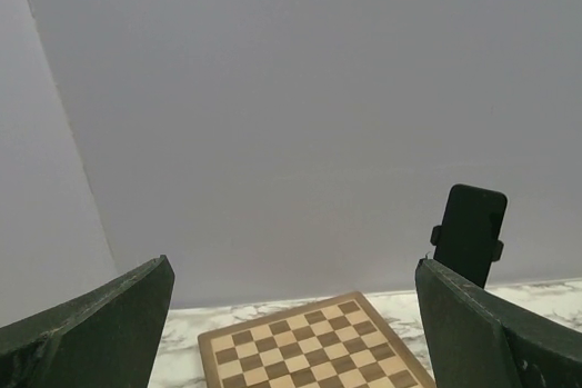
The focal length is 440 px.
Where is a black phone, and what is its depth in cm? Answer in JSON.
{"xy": [468, 244], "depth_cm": 54.7}
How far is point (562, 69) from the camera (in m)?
0.661
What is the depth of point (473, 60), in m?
0.652
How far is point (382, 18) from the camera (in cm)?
62.5
